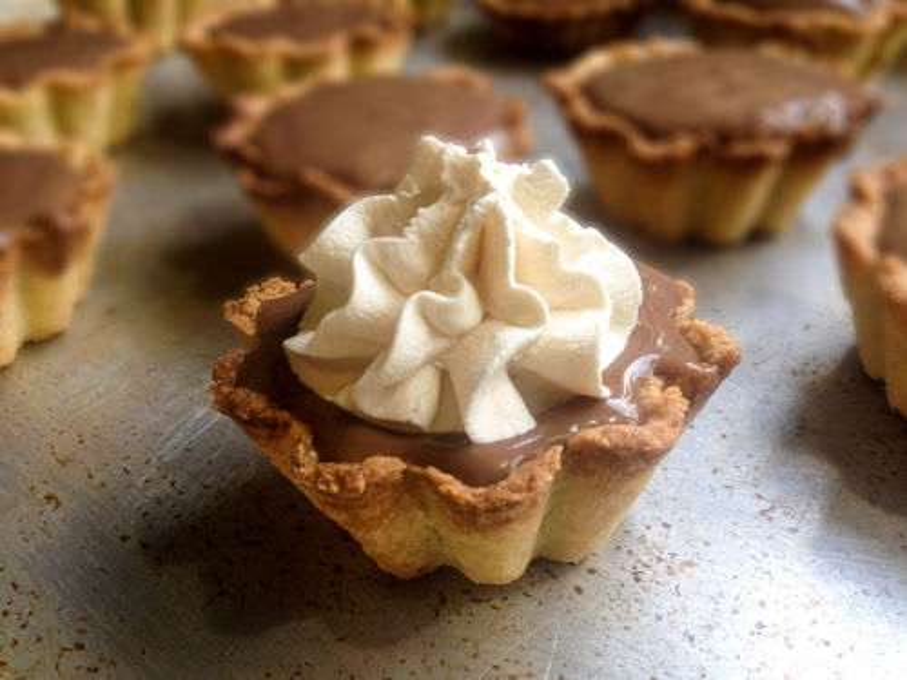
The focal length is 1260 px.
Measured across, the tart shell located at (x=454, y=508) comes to 59 mm.
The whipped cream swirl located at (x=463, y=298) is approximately 47 mm in width.
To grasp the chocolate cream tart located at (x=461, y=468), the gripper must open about 64 mm.
